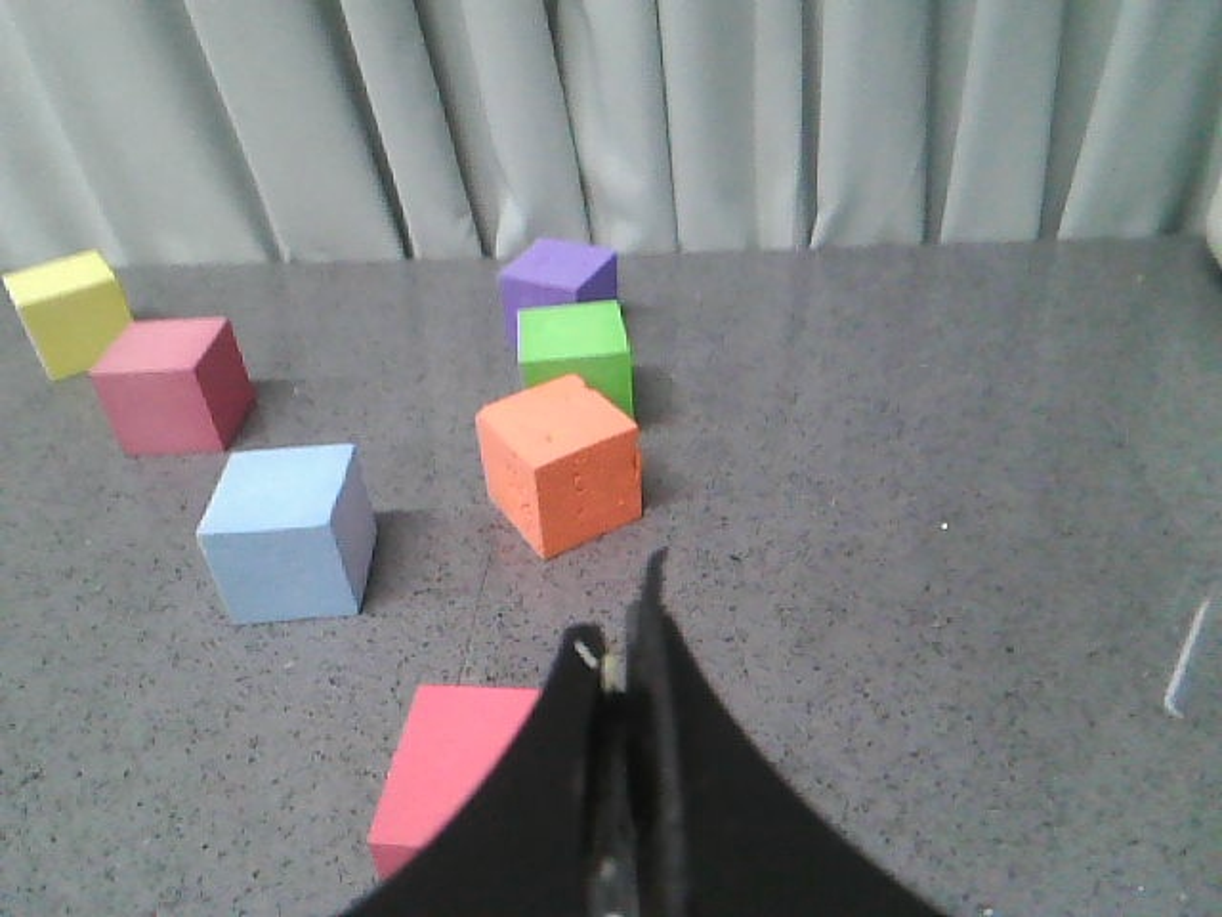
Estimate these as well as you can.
Which side of the image would the purple cube near x=558, y=272 move toward on its way to the pink cube near x=172, y=381, the left or the right? Left.
Is the block near x=287, y=533 under 4.6 centimeters wide? Yes or no? No.
The purple cube near x=558, y=272 doesn't move. Which way, right or left, does the block near x=287, y=533 need to travel in the image to reach it? Right.
